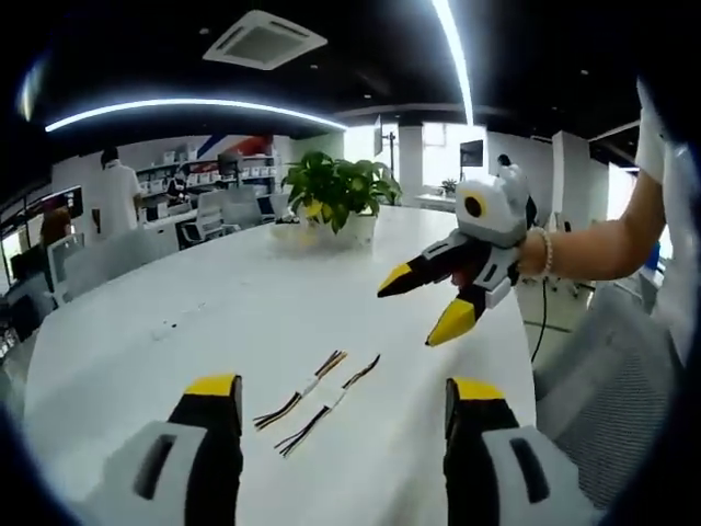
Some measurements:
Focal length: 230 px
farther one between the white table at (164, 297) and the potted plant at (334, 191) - The potted plant
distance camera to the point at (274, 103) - 358.3 cm
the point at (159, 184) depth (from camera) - 358.3 cm
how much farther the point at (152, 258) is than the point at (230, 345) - 161.2 cm
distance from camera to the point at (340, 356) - 30.7 cm
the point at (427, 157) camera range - 477.5 cm
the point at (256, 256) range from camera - 71.1 cm
